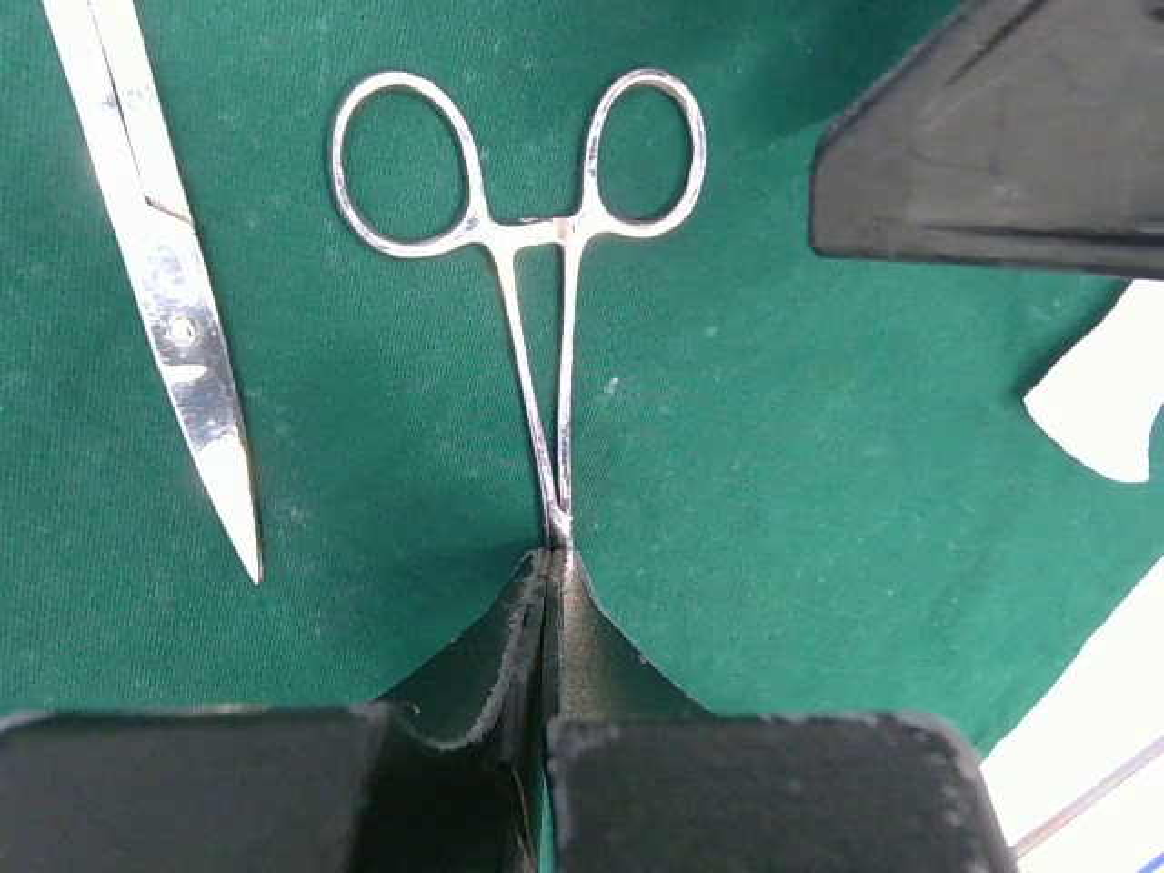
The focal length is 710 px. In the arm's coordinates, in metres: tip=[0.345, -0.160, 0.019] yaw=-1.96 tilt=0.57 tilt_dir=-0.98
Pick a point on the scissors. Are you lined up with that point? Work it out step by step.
Scissors: pixel (95, 31)
Spot straight below the gripper: (549, 551)
Offset right in the image ≈ -0.063 m
Offset up in the image ≈ 0.093 m
Image right, in the arm's axes = (cos(yaw), sin(yaw)) = (cos(-1.96), sin(-1.96)) = (-0.379, -0.925)
Image up, in the arm's axes = (-sin(yaw), cos(yaw)) = (0.925, -0.379)
Move = offset right * image right + offset up * image up = -0.063 * (-0.379, -0.925) + 0.093 * (0.925, -0.379) = (0.110, 0.023) m
Goal = tip + move = (0.345, -0.160) + (0.110, 0.023) = (0.455, -0.137) m
Distance to move = sqrt(0.110^2 + 0.023^2) = 0.112 m
Lined up (within 0.02 m)? 0.112 >= 0.02, so no
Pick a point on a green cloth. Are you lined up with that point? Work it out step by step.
Green cloth: pixel (830, 519)
Spot straight below the gripper: (549, 551)
Offset right in the image ≈ 0.075 m
Offset up in the image ≈ -0.006 m, after correcting for the viewing angle (in raw pixels, the point is above the landing spot)
Image right, in the arm's axes = (cos(yaw), sin(yaw)) = (cos(-1.96), sin(-1.96)) = (-0.379, -0.925)
Image up, in the arm's axes = (-sin(yaw), cos(yaw)) = (0.925, -0.379)
Move = offset right * image right + offset up * image up = 0.075 * (-0.379, -0.925) + (-0.006) * (0.925, -0.379) = (-0.034, -0.067) m
Goal = tip + move = (0.345, -0.160) + (-0.034, -0.067) = (0.311, -0.227) m
Distance to move = sqrt((-0.034)^2 + (-0.067)^2) = 0.075 m
Lined up (within 0.02 m)? 0.075 >= 0.02, so no
